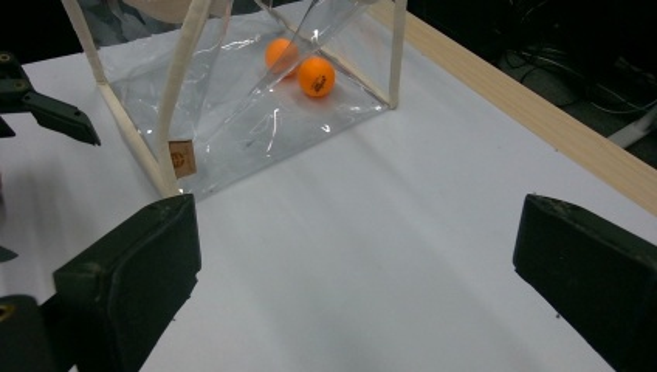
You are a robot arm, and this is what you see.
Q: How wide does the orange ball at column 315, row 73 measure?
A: Around 4.0 centimetres
